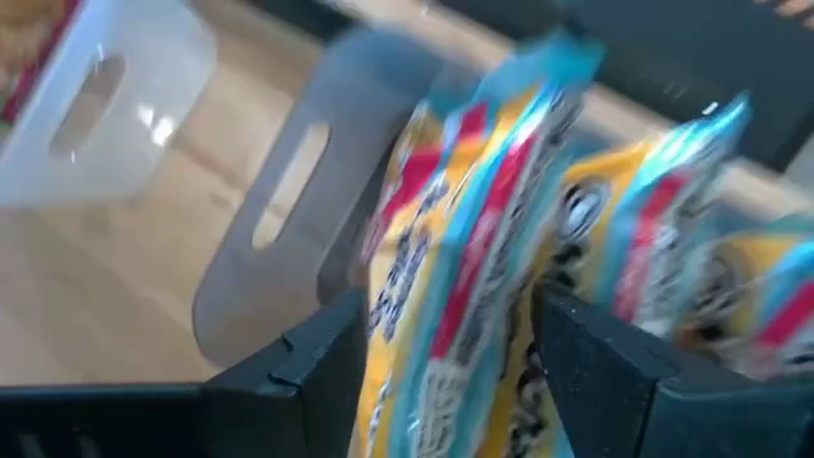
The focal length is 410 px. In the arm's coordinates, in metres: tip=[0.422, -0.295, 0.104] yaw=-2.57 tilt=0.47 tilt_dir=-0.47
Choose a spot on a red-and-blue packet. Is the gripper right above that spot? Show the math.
Red-and-blue packet: at (439, 300)
Going straight down, the gripper lands at: (454, 301)
Error right in the image ≈ -0.004 m
Error up in the image ≈ 0.000 m
Image right, in the arm's axes = (cos(yaw), sin(yaw)) = (cos(-2.57), sin(-2.57)) = (-0.841, -0.541)
Image up, in the arm's axes = (-sin(yaw), cos(yaw)) = (0.541, -0.841)
Move = error right · image right + error up · image up = -0.004 · (-0.841, -0.541) + 0.000 · (0.541, -0.841) = (0.003, 0.002) m
Target = tip + move = (0.422, -0.295) + (0.003, 0.002) = (0.425, -0.293) m
Length of the move = √(0.003² + 0.002²) = 0.004 m
Lined up (within 0.02 m)? 0.004 < 0.02, so yes
